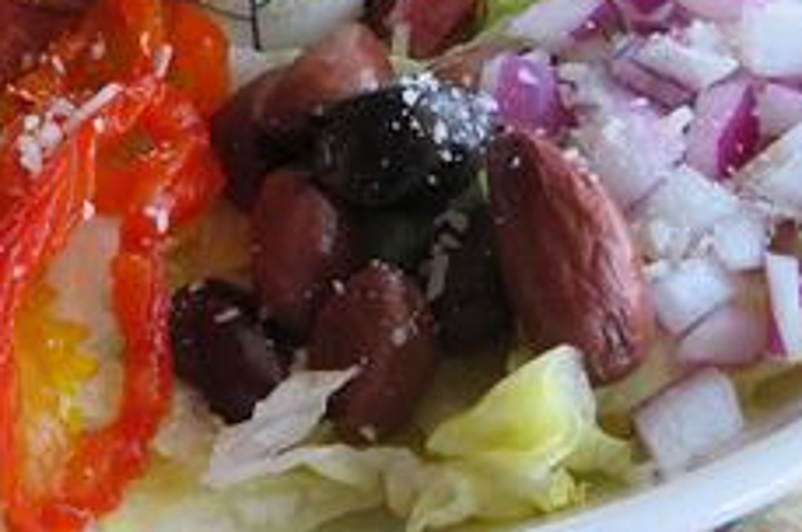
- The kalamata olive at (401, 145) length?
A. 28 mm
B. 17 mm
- A
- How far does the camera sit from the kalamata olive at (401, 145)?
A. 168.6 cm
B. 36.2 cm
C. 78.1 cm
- B
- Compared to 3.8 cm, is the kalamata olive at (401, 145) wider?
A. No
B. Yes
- A
